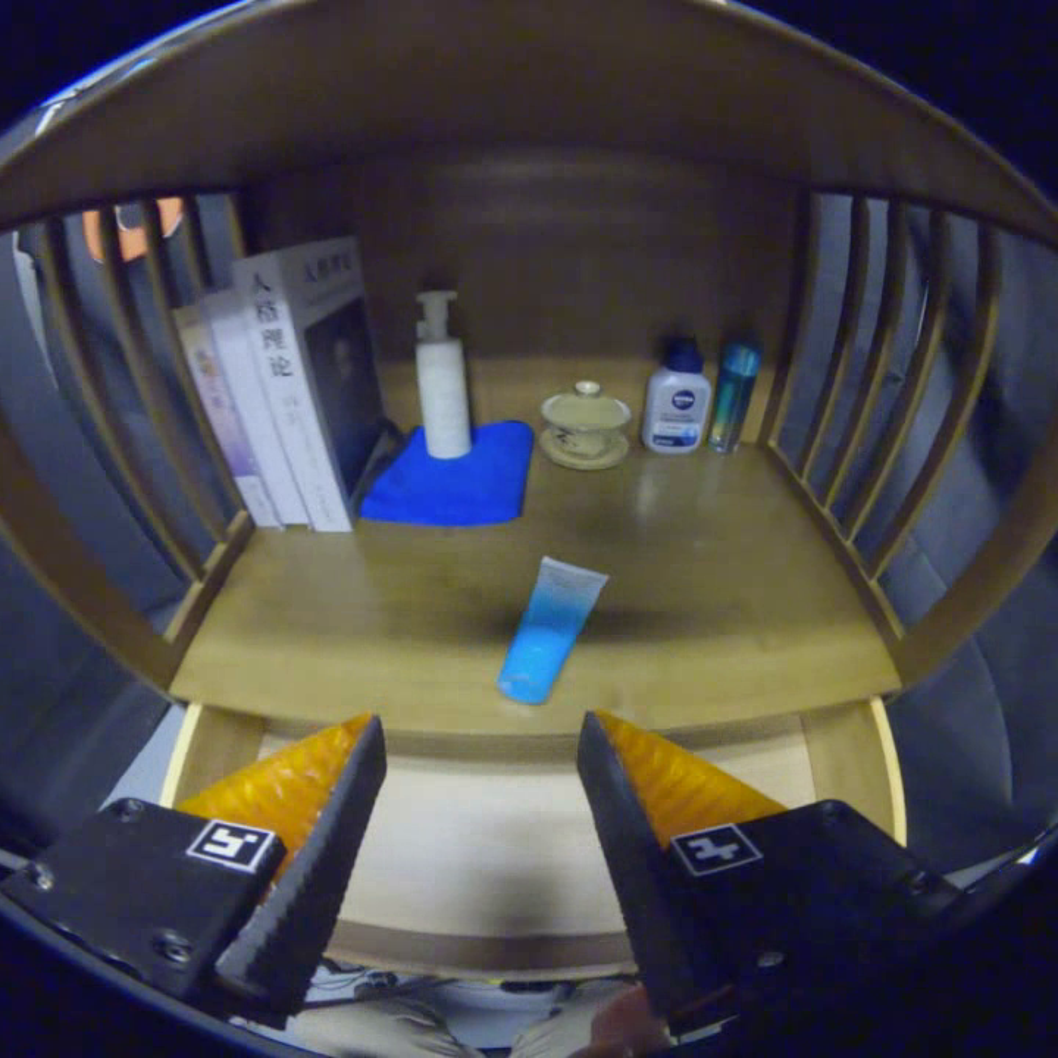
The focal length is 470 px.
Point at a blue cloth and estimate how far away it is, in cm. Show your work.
Position in the image: (465, 490)
Opposite edges: (382, 473), (526, 473)
Size in pixels = 526 - 382 = 144 px
Actual size ~ 12.9 cm
Depth = focal length * actual size / size in pixels = 470 * 12.9 / 144 = 42.1 cm
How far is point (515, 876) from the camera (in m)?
0.25
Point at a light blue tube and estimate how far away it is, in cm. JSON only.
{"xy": [570, 585], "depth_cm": 30.4}
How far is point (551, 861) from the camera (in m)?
0.26
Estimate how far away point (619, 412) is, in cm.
41.2
